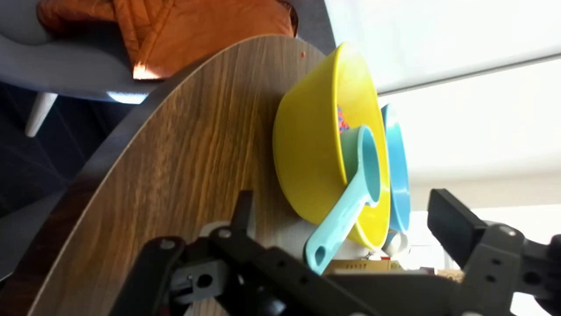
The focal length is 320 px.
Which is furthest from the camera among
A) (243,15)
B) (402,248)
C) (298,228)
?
(243,15)

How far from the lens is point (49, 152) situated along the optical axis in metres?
1.007

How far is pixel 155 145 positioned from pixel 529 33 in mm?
1803

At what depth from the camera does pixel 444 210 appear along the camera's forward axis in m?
0.145

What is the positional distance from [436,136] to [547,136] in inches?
19.65

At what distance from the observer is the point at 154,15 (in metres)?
0.743

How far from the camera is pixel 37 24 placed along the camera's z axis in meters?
0.738

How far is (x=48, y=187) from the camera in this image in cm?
99.3

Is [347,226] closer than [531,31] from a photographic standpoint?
Yes

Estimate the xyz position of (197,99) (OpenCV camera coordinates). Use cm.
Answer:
(-5.0, -3.6, 19.1)

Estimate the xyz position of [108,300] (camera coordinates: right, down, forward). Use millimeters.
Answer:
(-69, 55, 126)

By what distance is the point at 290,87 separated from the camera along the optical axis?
12.25 inches

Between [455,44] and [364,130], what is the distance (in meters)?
1.598

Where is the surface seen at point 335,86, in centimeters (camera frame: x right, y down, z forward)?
(3.5, -4.9, 21.2)

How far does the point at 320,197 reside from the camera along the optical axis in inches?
8.97

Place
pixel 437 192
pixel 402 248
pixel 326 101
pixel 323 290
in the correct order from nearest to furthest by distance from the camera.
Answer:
pixel 323 290 < pixel 437 192 < pixel 326 101 < pixel 402 248

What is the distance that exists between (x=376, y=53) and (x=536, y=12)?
2.217 ft

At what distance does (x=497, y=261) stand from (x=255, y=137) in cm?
17.8

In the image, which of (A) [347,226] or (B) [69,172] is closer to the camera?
(A) [347,226]

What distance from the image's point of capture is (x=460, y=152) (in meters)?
1.772

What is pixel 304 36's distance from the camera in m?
1.464

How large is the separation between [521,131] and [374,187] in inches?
69.80

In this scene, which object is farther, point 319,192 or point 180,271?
point 319,192
